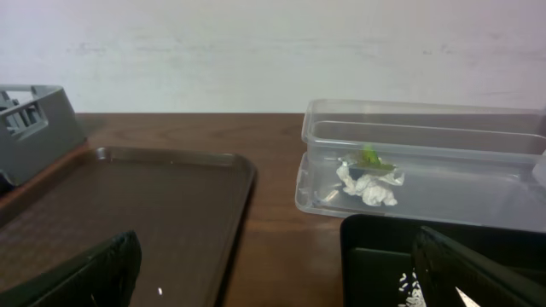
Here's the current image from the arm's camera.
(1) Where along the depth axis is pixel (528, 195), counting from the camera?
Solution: 356 mm
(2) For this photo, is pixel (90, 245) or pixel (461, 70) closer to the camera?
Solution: pixel (90, 245)
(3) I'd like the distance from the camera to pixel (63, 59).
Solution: 581 mm
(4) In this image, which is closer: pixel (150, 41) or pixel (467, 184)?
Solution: pixel (467, 184)
